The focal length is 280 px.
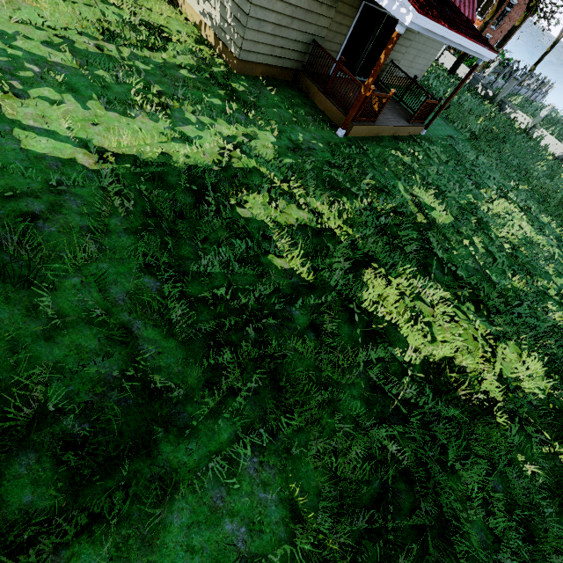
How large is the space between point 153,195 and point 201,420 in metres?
3.50

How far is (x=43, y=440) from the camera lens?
2.64 m

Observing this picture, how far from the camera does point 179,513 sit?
2.73m

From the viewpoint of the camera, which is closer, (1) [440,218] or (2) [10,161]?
(2) [10,161]

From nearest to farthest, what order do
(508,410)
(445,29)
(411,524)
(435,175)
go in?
(411,524)
(508,410)
(445,29)
(435,175)

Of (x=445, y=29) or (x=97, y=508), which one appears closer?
(x=97, y=508)

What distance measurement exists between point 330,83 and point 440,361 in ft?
28.8

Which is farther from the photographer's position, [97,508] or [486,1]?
[486,1]

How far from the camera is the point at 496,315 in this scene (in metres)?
6.65

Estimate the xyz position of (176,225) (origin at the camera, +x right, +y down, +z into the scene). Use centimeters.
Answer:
(-170, -91, 456)

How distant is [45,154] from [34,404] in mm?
3742

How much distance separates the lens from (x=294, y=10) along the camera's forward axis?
25.9 feet

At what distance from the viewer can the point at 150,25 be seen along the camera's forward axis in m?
7.77

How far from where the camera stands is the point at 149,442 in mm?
2939

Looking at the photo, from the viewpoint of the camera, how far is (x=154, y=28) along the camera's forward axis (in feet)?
25.1

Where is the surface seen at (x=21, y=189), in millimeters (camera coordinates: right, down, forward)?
(-3591, -1270, 3889)

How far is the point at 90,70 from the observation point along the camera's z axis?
5848mm

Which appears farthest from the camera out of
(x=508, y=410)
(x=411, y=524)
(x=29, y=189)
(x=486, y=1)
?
(x=486, y=1)

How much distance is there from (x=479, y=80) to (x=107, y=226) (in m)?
30.6

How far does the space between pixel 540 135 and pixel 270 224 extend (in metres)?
27.2

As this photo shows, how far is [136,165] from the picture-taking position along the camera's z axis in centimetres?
493

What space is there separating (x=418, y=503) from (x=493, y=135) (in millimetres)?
20482

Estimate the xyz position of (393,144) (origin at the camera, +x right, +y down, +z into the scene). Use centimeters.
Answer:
(407, -496, 1021)
